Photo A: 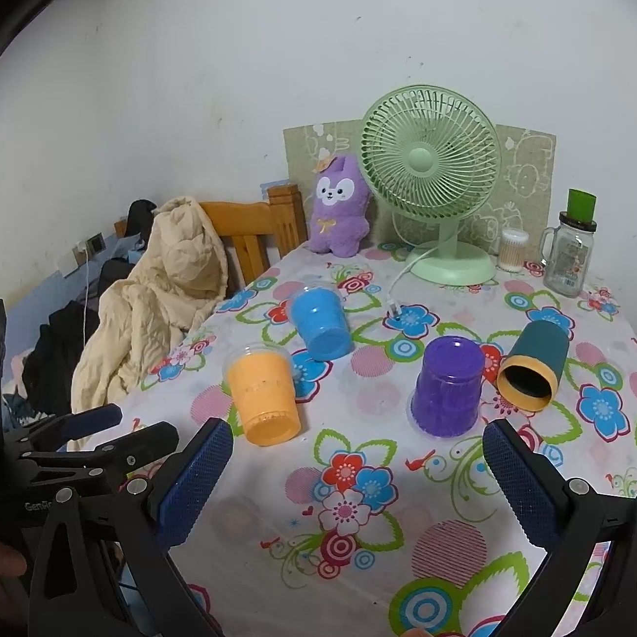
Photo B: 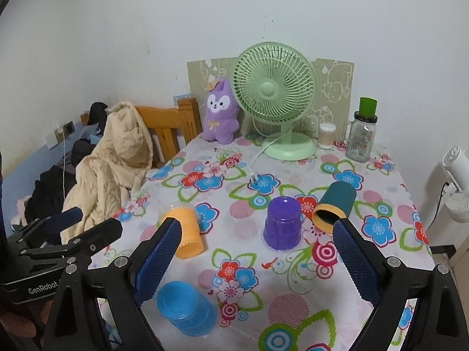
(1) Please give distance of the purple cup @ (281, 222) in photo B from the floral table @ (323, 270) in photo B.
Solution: I get 11.1 cm.
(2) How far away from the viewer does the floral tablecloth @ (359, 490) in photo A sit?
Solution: Somewhere near 23.2 cm.
